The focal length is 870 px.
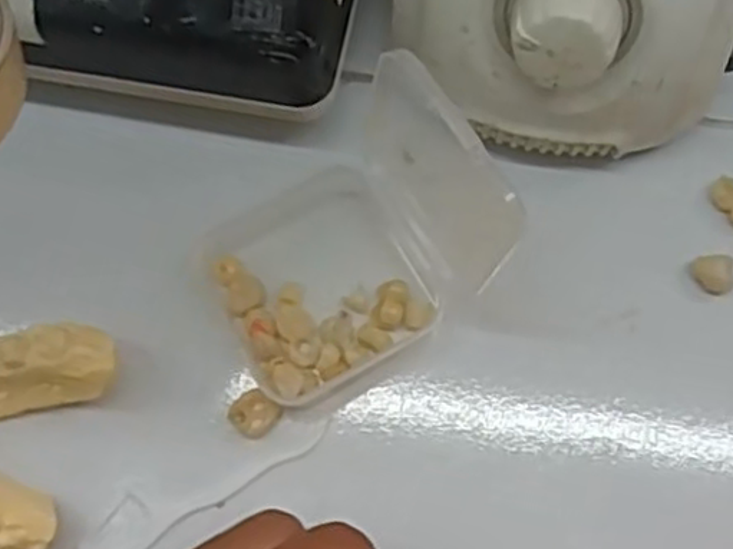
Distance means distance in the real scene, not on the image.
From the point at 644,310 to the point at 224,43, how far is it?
0.460 feet

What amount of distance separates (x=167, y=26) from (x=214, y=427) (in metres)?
0.11

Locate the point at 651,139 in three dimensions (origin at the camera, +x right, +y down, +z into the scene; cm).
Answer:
(8.5, -4.0, 25.0)

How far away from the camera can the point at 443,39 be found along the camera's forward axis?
23.3 centimetres

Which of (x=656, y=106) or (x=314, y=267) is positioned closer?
(x=656, y=106)

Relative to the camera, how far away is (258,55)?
0.23 m

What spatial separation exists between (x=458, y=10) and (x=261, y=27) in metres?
0.05

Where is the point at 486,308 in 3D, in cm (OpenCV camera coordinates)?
(3.5, 1.0, 25.1)

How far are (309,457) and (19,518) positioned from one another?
0.07 metres

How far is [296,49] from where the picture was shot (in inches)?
8.80

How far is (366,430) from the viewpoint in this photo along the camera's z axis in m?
0.25

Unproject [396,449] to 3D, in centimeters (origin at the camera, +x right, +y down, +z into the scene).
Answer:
(0.9, 4.8, 24.4)

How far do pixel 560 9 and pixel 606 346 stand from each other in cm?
9.9

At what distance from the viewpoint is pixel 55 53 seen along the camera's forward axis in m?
0.24

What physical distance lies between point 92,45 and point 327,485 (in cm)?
13.3

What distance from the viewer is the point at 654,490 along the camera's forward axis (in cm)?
23.8

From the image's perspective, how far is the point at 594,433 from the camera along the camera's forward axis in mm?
244

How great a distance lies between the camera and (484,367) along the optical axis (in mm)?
249

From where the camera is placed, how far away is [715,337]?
0.25 meters
